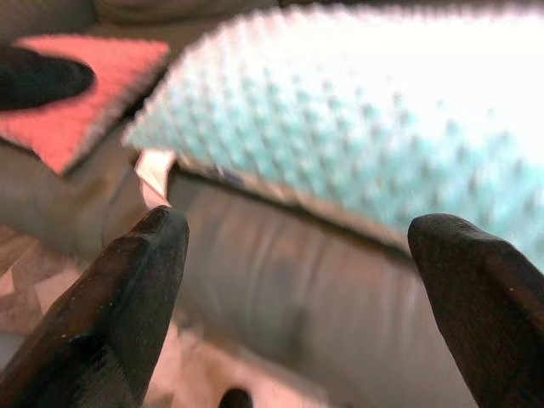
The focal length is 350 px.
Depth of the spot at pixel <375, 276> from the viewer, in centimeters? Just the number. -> 24.5
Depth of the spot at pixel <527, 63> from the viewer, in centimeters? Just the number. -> 18.3
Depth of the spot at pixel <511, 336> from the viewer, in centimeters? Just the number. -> 6.1
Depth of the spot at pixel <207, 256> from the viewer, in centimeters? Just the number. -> 31.6
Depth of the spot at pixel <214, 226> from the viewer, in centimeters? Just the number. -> 31.8
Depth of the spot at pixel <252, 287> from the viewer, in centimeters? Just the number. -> 29.2
